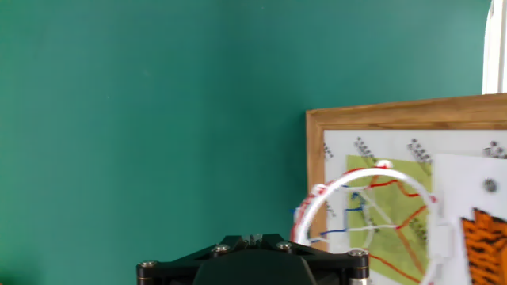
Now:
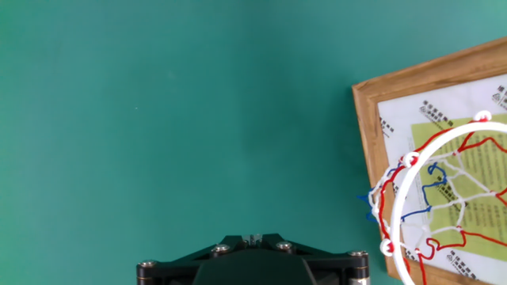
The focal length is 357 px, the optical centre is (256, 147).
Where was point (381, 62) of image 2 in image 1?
[335, 93]
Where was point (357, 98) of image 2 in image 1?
[309, 122]
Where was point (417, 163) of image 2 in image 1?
[326, 194]
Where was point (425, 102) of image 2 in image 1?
[358, 138]
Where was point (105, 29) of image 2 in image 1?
[90, 19]
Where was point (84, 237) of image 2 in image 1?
[39, 206]
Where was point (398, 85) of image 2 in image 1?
[341, 119]
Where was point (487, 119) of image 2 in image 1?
[387, 167]
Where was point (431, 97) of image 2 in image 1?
[364, 135]
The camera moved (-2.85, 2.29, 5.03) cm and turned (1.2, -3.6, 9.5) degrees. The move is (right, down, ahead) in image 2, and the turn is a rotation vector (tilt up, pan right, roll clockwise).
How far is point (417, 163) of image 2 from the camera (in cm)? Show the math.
In image 1: (326, 194)
Lens distortion: small
Without the rotation = (326, 194) rotated by (-1.2, 3.6, -9.5) degrees = (357, 188)
Shift in x = 357 - 417 = -60 px
Pixels from centre = 357 - 256 = 101 px
Depth = (focal length × move right - pixels from centre × move ahead) / shift = (357 × (-2.85) - 101 × 5.03) / (-60) = (-1017.45 - 508.03) / (-60) = -1525.48 / (-60) = 25.4 cm
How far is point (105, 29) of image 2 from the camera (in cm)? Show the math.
In image 1: (90, 19)
Lens distortion: small
Without the rotation = (90, 19) rotated by (-1.2, 3.6, -9.5) degrees = (100, 57)
Shift in y = 57 - 29 = 28 px
Pixels from centre = 57 - 147 = -90 px
Depth = (focal length × move down - pixels from centre × move ahead) / shift = (357 × 2.29 - (-90) × 5.03) / 28 = (817.53 - (-452.7)) / 28 = 1270.23 / 28 = 45.4 cm
